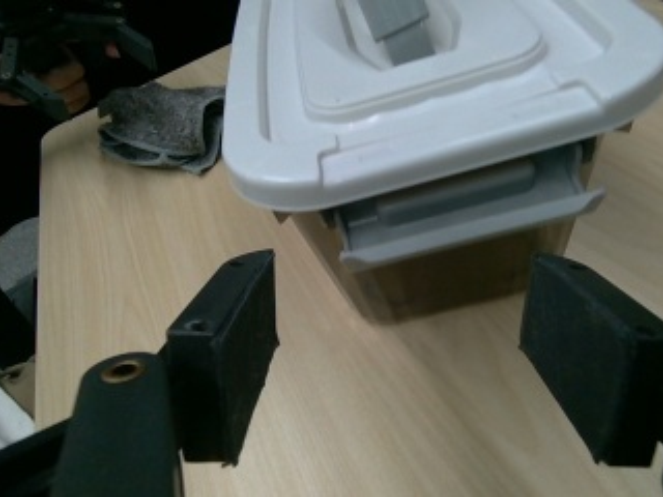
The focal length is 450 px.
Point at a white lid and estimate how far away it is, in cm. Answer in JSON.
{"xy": [351, 127], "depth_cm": 17.1}
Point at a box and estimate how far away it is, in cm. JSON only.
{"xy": [421, 112], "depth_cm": 16.6}
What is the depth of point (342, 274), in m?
0.219
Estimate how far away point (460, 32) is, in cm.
18.8
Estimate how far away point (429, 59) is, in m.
0.180
